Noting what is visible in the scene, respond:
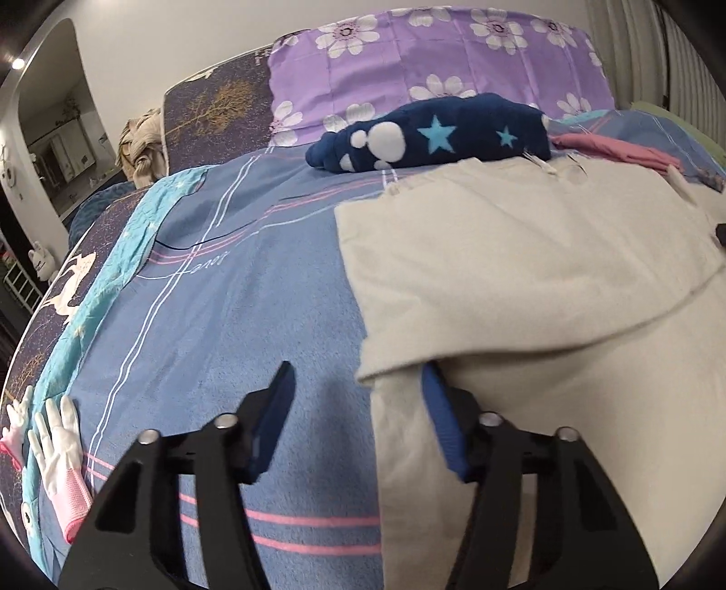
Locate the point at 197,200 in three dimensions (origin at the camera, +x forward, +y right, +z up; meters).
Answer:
(0.439, -0.306, 0.179)

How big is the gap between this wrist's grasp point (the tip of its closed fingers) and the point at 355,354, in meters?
0.020

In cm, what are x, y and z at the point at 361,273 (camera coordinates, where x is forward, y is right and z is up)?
(17.7, 0.1, 1.4)

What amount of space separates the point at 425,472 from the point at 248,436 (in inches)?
2.77

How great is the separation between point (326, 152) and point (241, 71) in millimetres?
829

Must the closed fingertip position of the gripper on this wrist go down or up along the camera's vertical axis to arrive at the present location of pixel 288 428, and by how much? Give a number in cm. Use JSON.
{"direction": "down", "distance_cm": 3.4}

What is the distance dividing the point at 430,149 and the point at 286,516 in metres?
0.411

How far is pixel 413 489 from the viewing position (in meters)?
0.091

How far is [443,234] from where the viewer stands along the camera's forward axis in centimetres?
18.1

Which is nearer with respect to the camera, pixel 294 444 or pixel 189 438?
pixel 189 438

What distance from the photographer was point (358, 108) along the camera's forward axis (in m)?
0.768

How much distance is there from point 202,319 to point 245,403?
0.183m

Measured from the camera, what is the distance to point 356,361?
147 millimetres

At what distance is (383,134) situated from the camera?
0.359 meters

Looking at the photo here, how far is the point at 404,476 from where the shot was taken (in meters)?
0.096

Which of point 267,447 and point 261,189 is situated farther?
point 261,189

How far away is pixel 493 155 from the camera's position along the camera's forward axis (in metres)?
0.301

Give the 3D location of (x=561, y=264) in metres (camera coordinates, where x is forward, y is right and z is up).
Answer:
(0.142, 0.127, 0.019)

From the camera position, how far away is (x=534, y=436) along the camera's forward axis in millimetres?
68

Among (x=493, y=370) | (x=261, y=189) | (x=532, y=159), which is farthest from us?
(x=261, y=189)

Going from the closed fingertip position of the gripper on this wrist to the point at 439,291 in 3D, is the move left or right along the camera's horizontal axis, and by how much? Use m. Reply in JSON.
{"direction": "right", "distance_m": 0.043}

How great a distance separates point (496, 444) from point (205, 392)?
178 millimetres

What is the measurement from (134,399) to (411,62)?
1104 mm

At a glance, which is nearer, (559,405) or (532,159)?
(559,405)

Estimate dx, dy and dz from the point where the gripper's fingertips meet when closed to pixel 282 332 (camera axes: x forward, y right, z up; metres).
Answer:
(0.049, -0.051, 0.010)

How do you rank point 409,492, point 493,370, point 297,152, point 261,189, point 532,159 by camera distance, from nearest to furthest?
point 409,492, point 493,370, point 532,159, point 261,189, point 297,152

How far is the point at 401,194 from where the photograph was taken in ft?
0.775
